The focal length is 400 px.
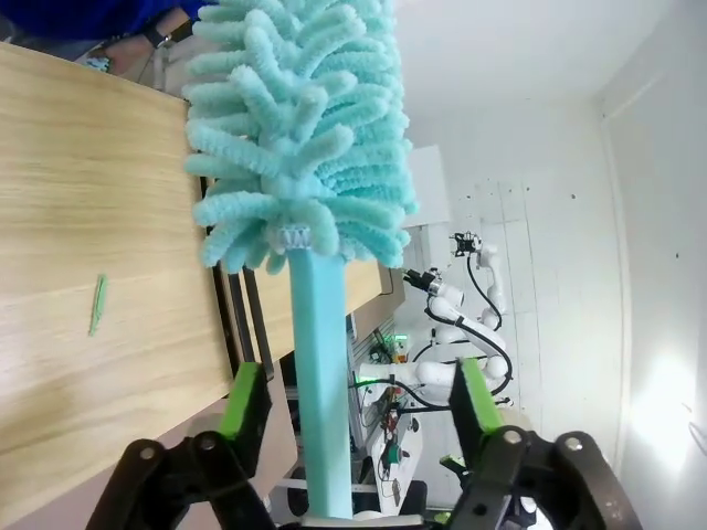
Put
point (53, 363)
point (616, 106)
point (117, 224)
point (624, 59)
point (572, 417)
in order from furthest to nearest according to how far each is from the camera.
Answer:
point (572, 417) → point (616, 106) → point (624, 59) → point (117, 224) → point (53, 363)

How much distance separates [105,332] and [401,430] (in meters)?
2.21

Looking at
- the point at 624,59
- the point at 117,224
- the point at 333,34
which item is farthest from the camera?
the point at 624,59

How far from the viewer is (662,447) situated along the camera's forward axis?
2.09m

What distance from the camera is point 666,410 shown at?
6.741ft

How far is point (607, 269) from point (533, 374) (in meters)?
1.07

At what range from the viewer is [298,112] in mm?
118

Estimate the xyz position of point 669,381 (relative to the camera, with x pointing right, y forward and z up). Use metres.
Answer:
(2.127, 2.027, -0.744)

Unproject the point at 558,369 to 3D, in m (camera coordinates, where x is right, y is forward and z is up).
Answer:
(1.712, 2.995, -0.824)

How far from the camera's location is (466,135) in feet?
10.04

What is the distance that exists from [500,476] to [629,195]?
10.273 ft

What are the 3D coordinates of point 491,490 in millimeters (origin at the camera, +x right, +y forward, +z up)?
(34, 84, -54)

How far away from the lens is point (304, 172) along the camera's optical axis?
0.12m

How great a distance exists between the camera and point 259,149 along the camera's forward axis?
4.86 inches

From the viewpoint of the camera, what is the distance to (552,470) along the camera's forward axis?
0.289ft

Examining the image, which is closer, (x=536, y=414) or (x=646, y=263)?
(x=646, y=263)

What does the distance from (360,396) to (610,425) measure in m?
2.56

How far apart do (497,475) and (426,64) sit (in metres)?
2.58

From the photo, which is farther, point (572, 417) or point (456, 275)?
point (572, 417)

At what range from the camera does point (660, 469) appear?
6.850 ft

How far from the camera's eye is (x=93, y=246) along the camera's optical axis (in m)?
0.34

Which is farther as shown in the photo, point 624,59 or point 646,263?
point 646,263

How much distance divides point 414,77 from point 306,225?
2.70 m
